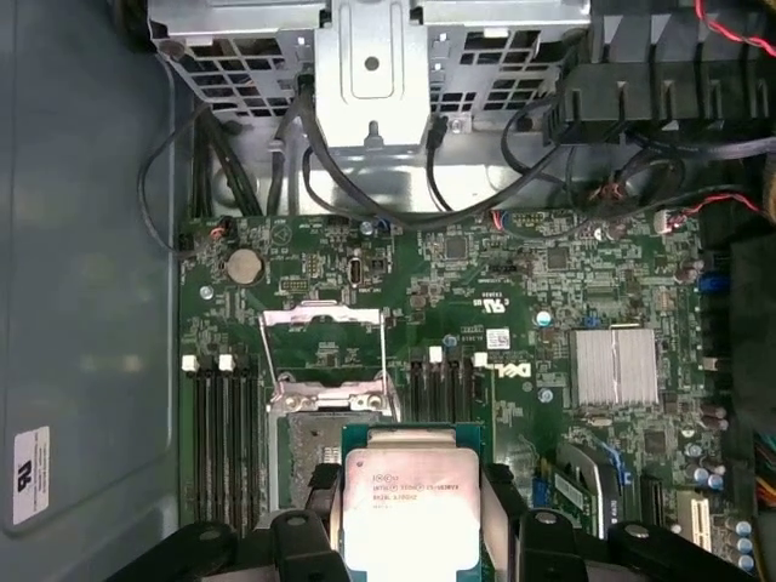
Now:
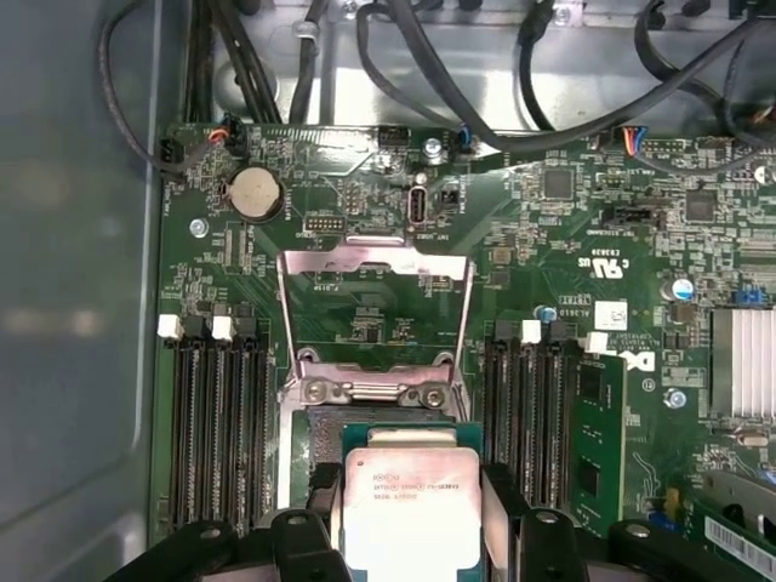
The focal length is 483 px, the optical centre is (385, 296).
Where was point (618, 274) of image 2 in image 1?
[502, 309]
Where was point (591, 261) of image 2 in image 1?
[482, 301]
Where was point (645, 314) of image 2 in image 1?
[522, 337]
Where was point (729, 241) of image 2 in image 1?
[579, 282]
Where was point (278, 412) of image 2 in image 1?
[267, 419]
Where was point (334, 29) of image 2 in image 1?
[295, 144]
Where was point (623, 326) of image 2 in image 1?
[507, 346]
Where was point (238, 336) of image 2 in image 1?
[237, 367]
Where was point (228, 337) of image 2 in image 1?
[230, 368]
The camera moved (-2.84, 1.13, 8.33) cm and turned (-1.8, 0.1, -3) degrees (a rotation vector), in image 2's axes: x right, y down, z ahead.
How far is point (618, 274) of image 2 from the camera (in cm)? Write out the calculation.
Same point in image 1: (502, 309)
Lens distortion: small
With the camera's turn undone = (502, 309) rotated by (1.8, -0.1, 3) degrees = (501, 300)
Parallax in x = 501 - 618 = -117 px
Pixels from centre = 501 - 385 = 116 px
Depth = (focal length * move right - pixels from centre * move ahead) / parallax = (483 * (-2.84) - 116 * 8.33) / (-117) = (-1371.72 - 966.28) / (-117) = -2338 / (-117) = 20.0 cm
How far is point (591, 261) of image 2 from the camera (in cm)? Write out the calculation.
Same point in image 1: (482, 301)
Lens distortion: small
With the camera's turn undone = (482, 301) rotated by (1.8, -0.1, 3) degrees = (481, 291)
Parallax in x = 481 - 591 = -110 px
Pixels from centre = 481 - 385 = 96 px
Depth = (focal length * move right - pixels from centre * move ahead) / parallax = (483 * (-2.84) - 96 * 8.33) / (-110) = (-1371.72 - 799.68) / (-110) = -2171.4 / (-110) = 19.7 cm
